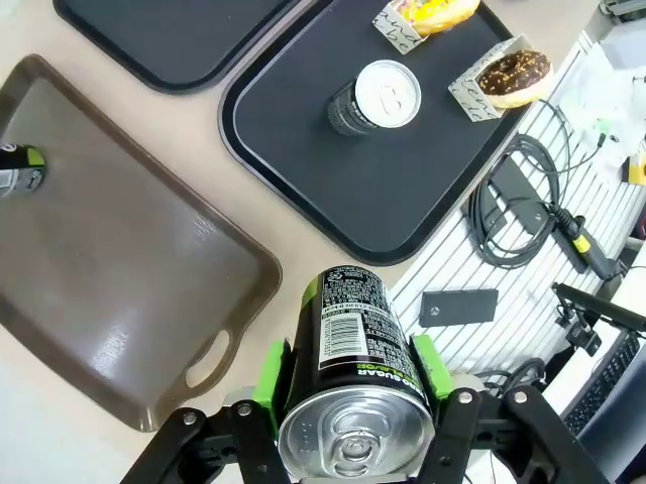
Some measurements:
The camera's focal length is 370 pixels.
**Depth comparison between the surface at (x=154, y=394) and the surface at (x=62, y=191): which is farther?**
surface at (x=154, y=394)

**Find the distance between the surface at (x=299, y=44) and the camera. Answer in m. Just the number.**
0.336

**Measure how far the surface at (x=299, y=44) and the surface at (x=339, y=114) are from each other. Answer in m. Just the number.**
0.105

